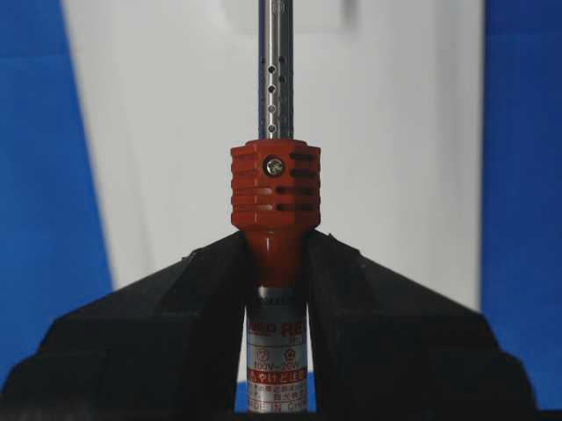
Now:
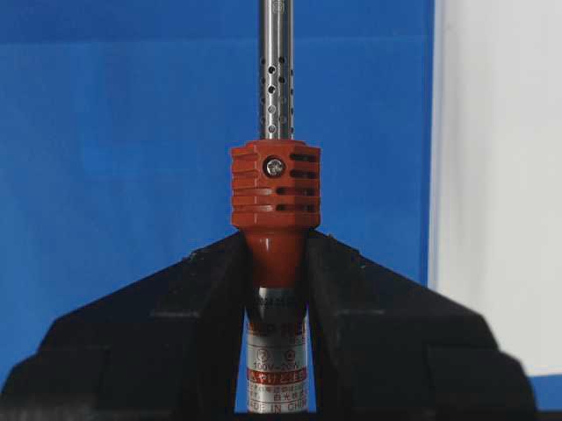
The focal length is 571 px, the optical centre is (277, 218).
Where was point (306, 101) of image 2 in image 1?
out of view
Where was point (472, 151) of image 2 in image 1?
[137, 169]
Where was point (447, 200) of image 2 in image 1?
[119, 218]
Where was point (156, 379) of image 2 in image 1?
on the gripper
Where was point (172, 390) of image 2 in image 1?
on the gripper
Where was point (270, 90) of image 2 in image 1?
moved
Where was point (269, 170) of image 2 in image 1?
moved
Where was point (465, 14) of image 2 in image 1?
[105, 32]
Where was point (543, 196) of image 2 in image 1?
[220, 210]
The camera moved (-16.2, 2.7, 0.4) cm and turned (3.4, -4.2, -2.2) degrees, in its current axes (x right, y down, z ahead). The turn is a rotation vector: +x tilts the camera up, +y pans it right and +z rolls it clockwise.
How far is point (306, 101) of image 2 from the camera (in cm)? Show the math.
Same point in image 1: out of view, so can't triangulate
Depth ≈ 30.3 cm
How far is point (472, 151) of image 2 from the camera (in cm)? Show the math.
Same point in image 1: (137, 169)
Lens distortion: small
With the camera's turn undone = (137, 169) rotated by (-3.4, 4.2, 2.2) degrees = (182, 199)
Disparity in x = 182 - 472 = -290 px
Pixels from centre = 182 - 277 = -95 px
Depth = (focal length · move right - pixels from centre · move ahead) / disparity = (571 · (-16.2) - (-95) · 0.4) / (-290) = (-9250.2 - (-38)) / (-290) = -9212.2 / (-290) = 31.8 cm
